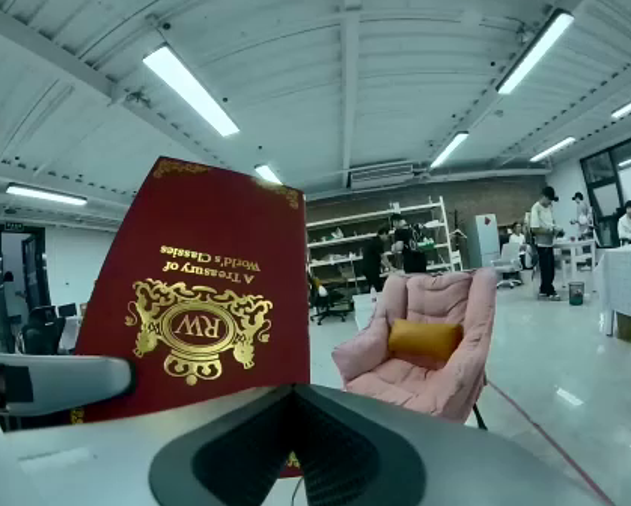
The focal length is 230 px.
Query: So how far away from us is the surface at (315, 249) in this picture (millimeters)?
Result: Close to 4886 millimeters.
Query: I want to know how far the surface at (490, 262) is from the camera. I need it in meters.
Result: It's roughly 4.136 meters from the lens.
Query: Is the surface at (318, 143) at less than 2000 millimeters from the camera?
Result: No.
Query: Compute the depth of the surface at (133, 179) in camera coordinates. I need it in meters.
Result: Approximately 3.114 meters.
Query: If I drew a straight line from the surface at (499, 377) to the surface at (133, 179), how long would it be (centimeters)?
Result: Best guess: 531.6 centimeters.
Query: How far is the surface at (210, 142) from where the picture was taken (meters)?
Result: Close to 2.831 meters.
